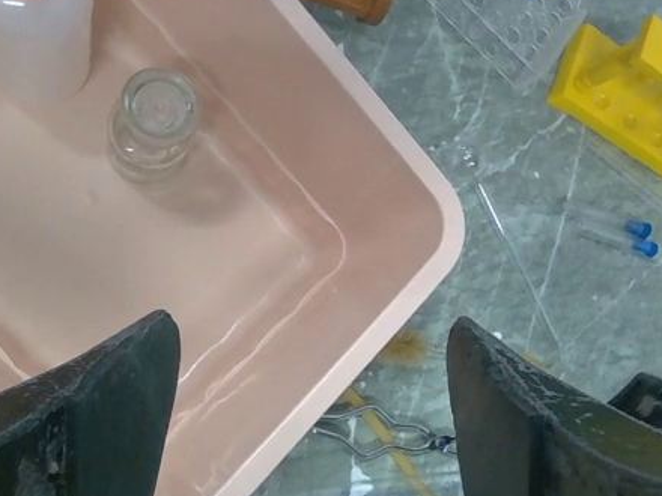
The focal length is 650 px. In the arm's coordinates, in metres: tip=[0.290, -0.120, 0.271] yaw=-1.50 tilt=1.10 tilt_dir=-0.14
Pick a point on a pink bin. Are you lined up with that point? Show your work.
Pink bin: pixel (5, 229)
Going straight down, the gripper lands at: (160, 342)
Error right in the picture ~ -0.089 m
Error up in the picture ~ 0.061 m
Picture right, in the arm's axes = (cos(yaw), sin(yaw)) = (cos(-1.50), sin(-1.50)) = (0.071, -0.997)
Picture up, in the arm's axes = (-sin(yaw), cos(yaw)) = (0.997, 0.071)
Move = error right * picture right + error up * picture up = -0.089 * (0.071, -0.997) + 0.061 * (0.997, 0.071) = (0.054, 0.093) m
Goal = tip + move = (0.290, -0.120) + (0.054, 0.093) = (0.344, -0.027) m
Distance to move = sqrt(0.054**2 + 0.093**2) = 0.108 m
Lined up (within 0.02 m)? 0.108 >= 0.02, so no
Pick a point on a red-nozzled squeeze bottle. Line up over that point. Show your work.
Red-nozzled squeeze bottle: pixel (21, 23)
Going straight down, the gripper lands at: (160, 342)
Error right in the picture ~ -0.081 m
Error up in the picture ~ 0.135 m
Picture right, in the arm's axes = (cos(yaw), sin(yaw)) = (cos(-1.50), sin(-1.50)) = (0.071, -0.997)
Picture up, in the arm's axes = (-sin(yaw), cos(yaw)) = (0.997, 0.071)
Move = error right * picture right + error up * picture up = -0.081 * (0.071, -0.997) + 0.135 * (0.997, 0.071) = (0.129, 0.090) m
Goal = tip + move = (0.290, -0.120) + (0.129, 0.090) = (0.419, -0.030) m
Distance to move = sqrt(0.129**2 + 0.090**2) = 0.157 m
Already lined up (within 0.02 m)? 0.157 >= 0.02, so no
